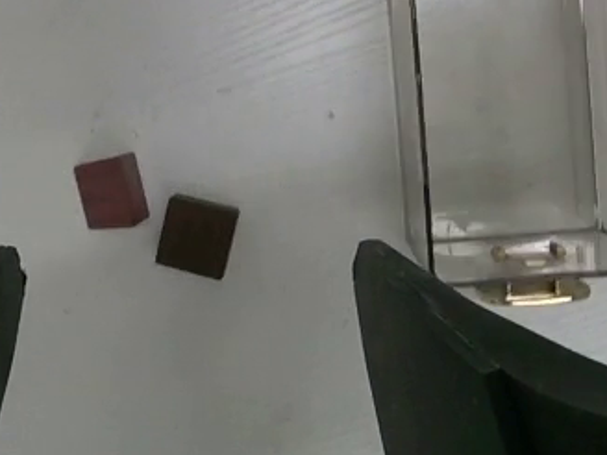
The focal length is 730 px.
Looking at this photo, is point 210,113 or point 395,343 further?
point 210,113

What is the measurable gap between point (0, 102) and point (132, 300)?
0.344 ft

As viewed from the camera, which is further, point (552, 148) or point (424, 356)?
point (552, 148)

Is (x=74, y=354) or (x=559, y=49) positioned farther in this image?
(x=74, y=354)

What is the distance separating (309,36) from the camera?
298mm

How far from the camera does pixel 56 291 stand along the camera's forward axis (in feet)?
1.051

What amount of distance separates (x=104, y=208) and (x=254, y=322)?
81 mm

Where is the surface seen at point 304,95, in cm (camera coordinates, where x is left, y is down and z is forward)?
(0.0, -5.5, 30.2)

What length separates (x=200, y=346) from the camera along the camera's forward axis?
0.323m

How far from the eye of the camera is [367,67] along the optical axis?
0.984 ft

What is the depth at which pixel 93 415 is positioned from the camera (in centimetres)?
33.0

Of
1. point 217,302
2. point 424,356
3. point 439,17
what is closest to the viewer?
point 424,356

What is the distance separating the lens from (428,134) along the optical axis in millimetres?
304

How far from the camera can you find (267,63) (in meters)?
0.300

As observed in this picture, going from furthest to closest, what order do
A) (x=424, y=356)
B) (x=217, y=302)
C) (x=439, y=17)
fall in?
(x=217, y=302) → (x=439, y=17) → (x=424, y=356)

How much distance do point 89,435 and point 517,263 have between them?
0.661 ft

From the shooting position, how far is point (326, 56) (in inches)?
11.79

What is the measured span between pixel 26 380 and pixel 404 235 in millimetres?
181

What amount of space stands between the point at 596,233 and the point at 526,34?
0.279 ft

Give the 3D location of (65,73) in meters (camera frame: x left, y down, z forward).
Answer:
(0.102, -0.066, 0.302)

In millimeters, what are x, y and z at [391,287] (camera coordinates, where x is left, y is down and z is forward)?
(-14, 9, 120)

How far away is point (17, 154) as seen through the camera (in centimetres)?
30.9

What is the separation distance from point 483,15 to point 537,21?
0.068ft
